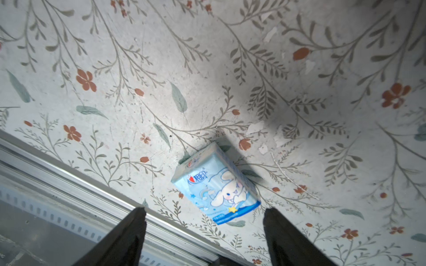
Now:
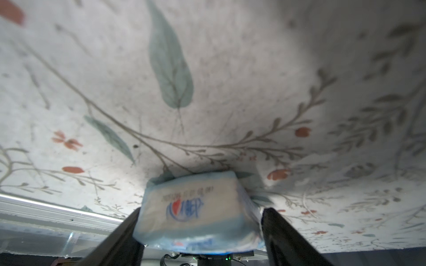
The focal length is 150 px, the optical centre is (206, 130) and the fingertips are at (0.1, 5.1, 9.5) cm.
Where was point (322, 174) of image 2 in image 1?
[270, 138]
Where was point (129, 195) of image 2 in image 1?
[169, 181]
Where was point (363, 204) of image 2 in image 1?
[336, 169]
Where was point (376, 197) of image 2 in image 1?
[335, 158]
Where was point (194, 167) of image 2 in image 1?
[198, 146]
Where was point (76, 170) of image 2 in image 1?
[145, 160]
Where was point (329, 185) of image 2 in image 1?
[284, 149]
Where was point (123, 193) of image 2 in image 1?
[166, 179]
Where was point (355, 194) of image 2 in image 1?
[313, 156]
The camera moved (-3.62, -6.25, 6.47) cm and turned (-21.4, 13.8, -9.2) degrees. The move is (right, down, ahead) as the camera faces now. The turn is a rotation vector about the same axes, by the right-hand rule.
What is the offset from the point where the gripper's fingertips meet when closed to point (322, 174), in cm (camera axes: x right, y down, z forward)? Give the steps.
In image 1: (270, 138)
Lens distortion: small
Without the rotation = (270, 138) rotated by (21.4, -13.8, 9.2) degrees = (234, 89)
Shift in x = 234 − 322 = -88 px
Pixels from centre = 234 − 206 = 28 px
Depth = (focal length × move right − pixels from centre × move ahead) / shift = (150 × (-3.62) − 28 × 6.47) / (-88) = (-543 − 181.16) / (-88) = -724.16 / (-88) = 8.2 cm
Right of the camera = (x − centre x) × depth / focal length = (322 − 206) × 8.2 / 150 = 6.3 cm
Down from the camera = (y − centre y) × depth / focal length = (174 − 130) × 8.2 / 150 = 2.4 cm
Offset = (right, down, depth) − fingertips = (6.3, 2.4, 8.2) − (0.1, 5.1, 9.5) = (6.2, -2.7, -1.3) cm
Would the fingertips close on that exact spot? no
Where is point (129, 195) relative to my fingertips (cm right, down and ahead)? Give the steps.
In image 1: (169, 181)
Lens distortion: small
Without the rotation = (169, 181) rotated by (21.4, -13.8, 9.2) degrees = (126, 115)
Shift in y = 115 − 195 = -80 px
Pixels from centre = 115 − 130 = -15 px
Depth = (focal length × move down − pixels from centre × move ahead) / shift = (150 × (-6.25) − (-15) × 6.47) / (-80) = (-937.5 − (-97.05)) / (-80) = -840.45 / (-80) = 10.5 cm
Right of the camera ≈ -5.4 cm
Down from the camera ≈ 4.3 cm
Offset = (right, down, depth) − fingertips = (-5.4, 4.3, 10.5) − (0.1, 5.1, 9.5) = (-5.5, -0.8, 1.0) cm
Would the fingertips close on that exact spot? no
